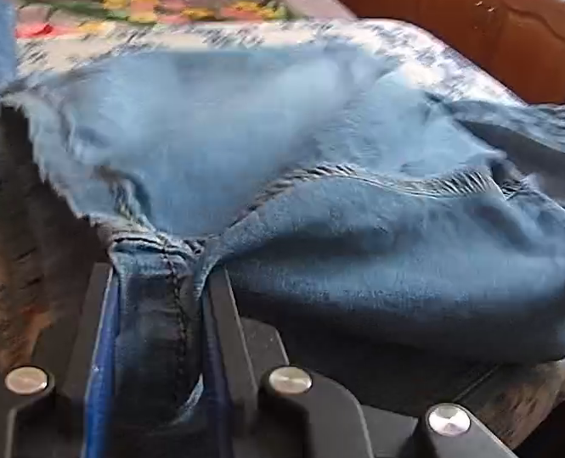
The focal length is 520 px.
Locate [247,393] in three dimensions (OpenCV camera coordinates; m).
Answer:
(-0.005, 0.026, 0.080)

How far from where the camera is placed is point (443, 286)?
0.182m

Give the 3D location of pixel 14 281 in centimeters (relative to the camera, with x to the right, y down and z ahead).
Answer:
(-13.8, 3.1, 24.7)

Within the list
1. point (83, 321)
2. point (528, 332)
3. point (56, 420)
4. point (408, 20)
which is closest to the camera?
point (56, 420)

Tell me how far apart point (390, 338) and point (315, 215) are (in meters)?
0.054

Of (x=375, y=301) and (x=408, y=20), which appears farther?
(x=408, y=20)

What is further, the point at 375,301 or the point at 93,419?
the point at 375,301

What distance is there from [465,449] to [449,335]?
122mm

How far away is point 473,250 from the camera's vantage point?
0.203 m

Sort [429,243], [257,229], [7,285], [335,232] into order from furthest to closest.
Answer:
[7,285]
[429,243]
[335,232]
[257,229]

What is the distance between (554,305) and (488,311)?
0.055 meters

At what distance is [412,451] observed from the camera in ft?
0.245

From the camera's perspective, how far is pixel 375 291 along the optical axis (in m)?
0.162

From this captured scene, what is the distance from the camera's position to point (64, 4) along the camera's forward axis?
1169mm

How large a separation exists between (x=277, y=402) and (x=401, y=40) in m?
0.615

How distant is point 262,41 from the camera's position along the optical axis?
529 mm

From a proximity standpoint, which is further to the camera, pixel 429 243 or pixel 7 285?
pixel 7 285

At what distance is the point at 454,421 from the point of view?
7.6 centimetres

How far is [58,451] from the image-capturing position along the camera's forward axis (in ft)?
0.212

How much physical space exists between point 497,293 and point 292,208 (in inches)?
4.08

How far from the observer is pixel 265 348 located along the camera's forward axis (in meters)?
0.090

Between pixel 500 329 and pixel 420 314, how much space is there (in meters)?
0.055

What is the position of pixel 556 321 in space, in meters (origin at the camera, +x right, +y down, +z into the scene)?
(0.136, 0.049, 0.229)
